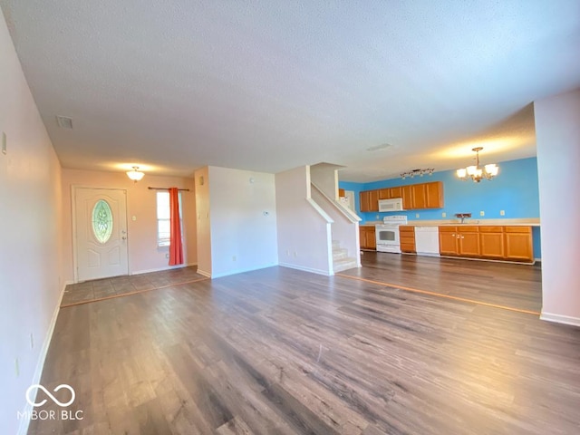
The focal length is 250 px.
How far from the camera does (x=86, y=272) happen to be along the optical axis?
5.31 meters

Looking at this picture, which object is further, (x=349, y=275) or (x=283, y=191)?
(x=283, y=191)

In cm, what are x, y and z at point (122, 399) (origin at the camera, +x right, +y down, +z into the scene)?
(-116, 126, 170)

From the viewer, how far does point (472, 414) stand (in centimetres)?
147

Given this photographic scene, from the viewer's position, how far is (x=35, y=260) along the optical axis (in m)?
2.22

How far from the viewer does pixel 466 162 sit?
5734mm

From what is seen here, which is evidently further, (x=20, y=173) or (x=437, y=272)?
(x=437, y=272)

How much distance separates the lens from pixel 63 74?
6.23ft

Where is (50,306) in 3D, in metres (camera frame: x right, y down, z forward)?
(-2.87, 1.07, 2.93)

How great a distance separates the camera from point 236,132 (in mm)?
3244

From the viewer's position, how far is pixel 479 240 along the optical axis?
5926mm

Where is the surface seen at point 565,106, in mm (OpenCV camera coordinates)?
(2791, -1127, 2490)

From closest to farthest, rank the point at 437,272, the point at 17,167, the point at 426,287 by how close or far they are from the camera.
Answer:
1. the point at 17,167
2. the point at 426,287
3. the point at 437,272

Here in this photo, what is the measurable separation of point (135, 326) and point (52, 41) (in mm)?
2776

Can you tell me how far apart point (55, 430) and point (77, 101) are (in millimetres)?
2575

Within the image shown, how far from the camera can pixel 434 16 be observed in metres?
1.47

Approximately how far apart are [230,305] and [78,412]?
6.39ft

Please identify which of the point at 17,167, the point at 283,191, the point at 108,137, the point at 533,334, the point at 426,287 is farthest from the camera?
the point at 283,191

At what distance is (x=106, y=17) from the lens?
1383 mm

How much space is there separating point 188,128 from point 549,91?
389 centimetres

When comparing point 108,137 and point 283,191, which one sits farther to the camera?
point 283,191

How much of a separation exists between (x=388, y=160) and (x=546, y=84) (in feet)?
9.64

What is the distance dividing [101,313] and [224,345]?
2.17 metres
